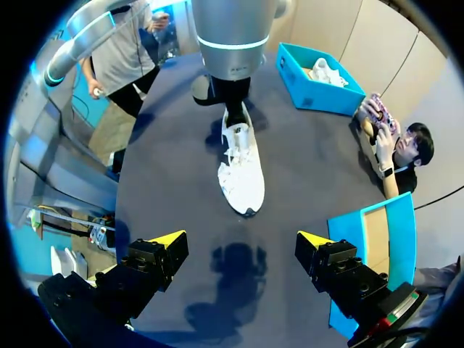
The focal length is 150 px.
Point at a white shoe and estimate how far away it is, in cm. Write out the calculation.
Location: (241, 177)
Edges: (220, 164), (258, 157)
Size in pixels = √((258 − 220)² + (164 − 157)²) = 39 px
True size ≈ 9.3 cm
Depth = focal length × true size / size in pixels = 150 × 9.3 / 39 = 35.8 cm
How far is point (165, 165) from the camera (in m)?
0.418
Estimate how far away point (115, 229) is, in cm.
33.9
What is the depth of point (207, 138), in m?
0.452
